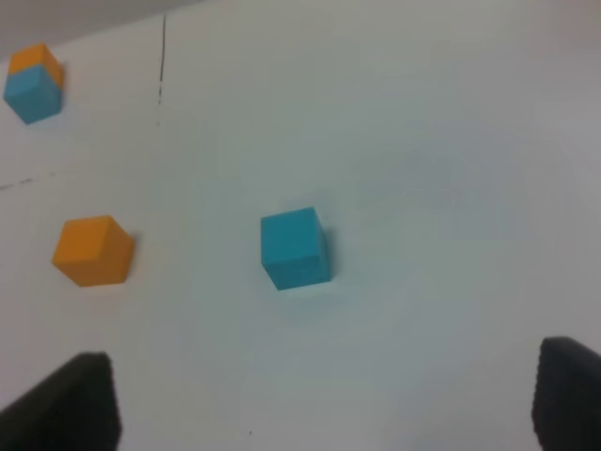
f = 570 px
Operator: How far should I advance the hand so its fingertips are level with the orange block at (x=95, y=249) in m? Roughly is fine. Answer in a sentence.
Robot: The fingertips would draw even with the orange block at (x=95, y=249) after a forward move of 0.28 m.
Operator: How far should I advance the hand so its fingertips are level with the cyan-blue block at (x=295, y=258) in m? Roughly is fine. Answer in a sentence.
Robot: The fingertips would draw even with the cyan-blue block at (x=295, y=258) after a forward move of 0.23 m.
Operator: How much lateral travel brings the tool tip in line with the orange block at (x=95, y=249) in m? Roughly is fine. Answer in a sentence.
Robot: The sideways correction needed to align the end effector with the orange block at (x=95, y=249) is 0.14 m left.
